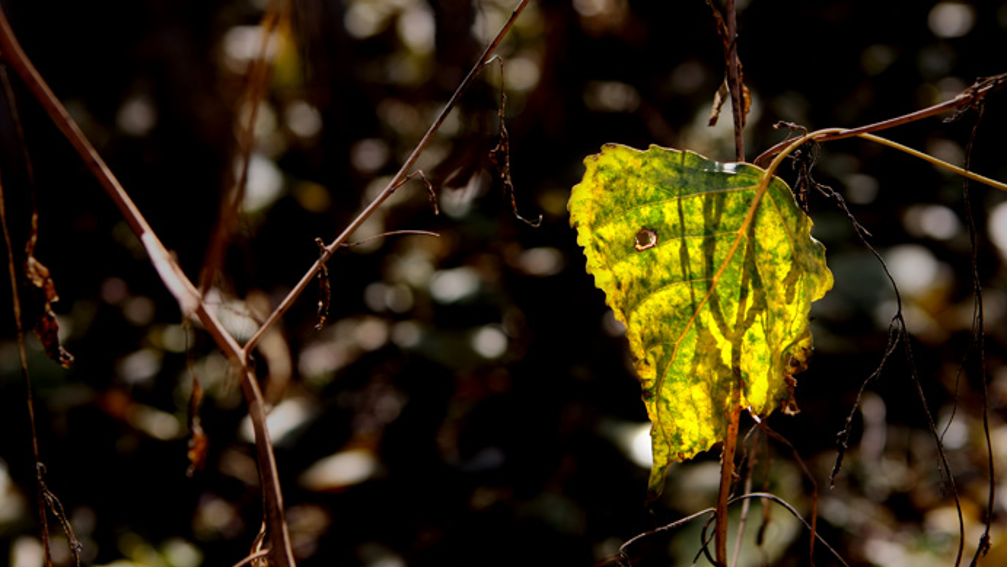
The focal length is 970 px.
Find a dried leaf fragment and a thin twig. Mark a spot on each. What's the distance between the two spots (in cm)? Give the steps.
Dried leaf fragment: pixel (45, 303), depth ≈ 19.1 cm
Thin twig: pixel (174, 286), depth ≈ 18.3 cm
Offset across the image ≈ 2.9 cm
Depth offset = 19.1 - 18.3 = 0.8 cm
Distance = √(offset across the image² + depth offset²) = √(2.9² + 0.8²) = 3.0 cm
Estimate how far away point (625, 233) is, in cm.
16.9
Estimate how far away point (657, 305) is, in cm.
17.0
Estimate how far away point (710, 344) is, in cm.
17.0
